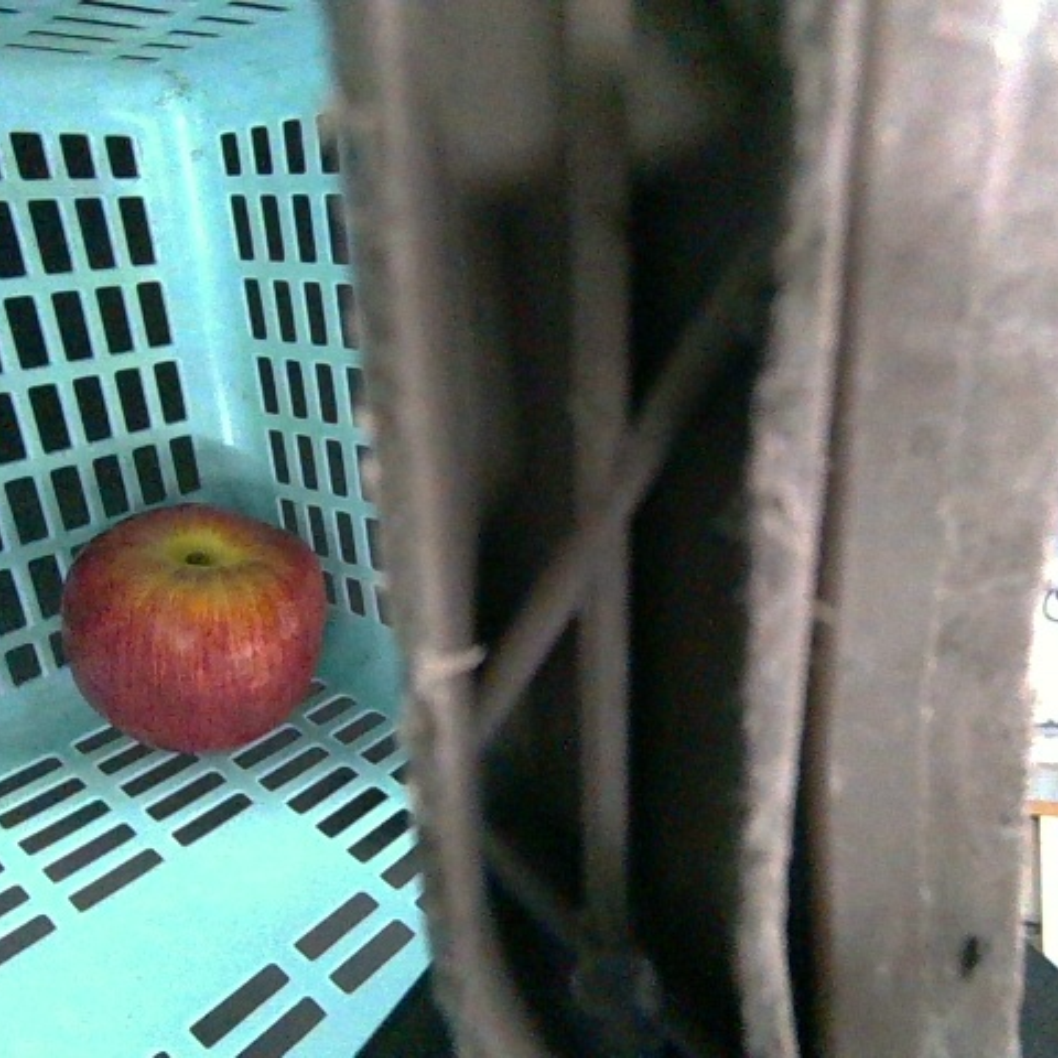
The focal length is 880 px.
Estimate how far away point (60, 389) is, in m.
0.27
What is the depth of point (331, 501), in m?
0.29
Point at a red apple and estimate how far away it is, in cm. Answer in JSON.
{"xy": [192, 624], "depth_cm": 25.5}
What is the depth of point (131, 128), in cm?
26.5
